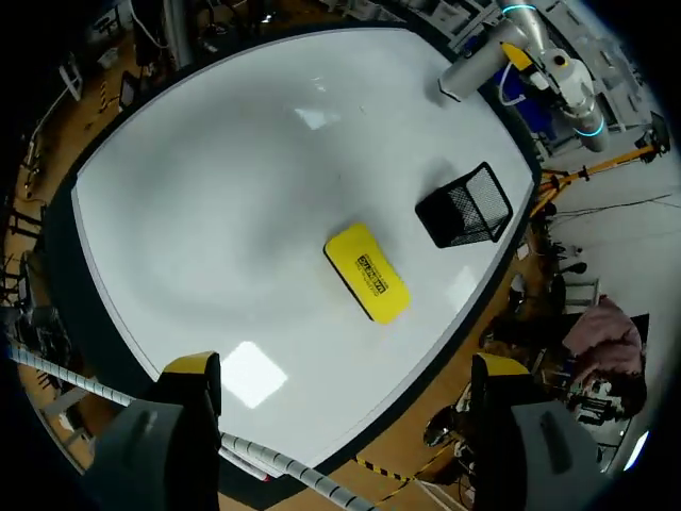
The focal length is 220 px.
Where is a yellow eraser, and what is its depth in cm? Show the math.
Pixel: (353, 252)
Endpoints: (340, 233), (397, 315)
Size in pixels = sqrt((397 - 340)^2 + (315 - 233)^2) = 100 px
Real size ≈ 11.0 cm
Distance from the camera = focal length * real size / size in pixels = 220 * 11.0 / 100 = 24.2 cm
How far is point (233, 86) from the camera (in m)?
0.23
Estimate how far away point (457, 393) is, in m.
1.24
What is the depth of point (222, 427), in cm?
18.8
